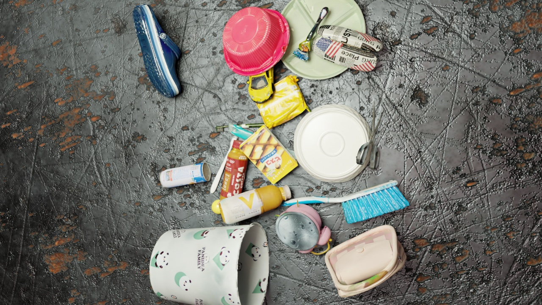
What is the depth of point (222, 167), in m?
1.081
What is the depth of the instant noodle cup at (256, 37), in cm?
98.6
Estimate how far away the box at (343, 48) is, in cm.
94.9
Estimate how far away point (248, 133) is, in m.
1.046
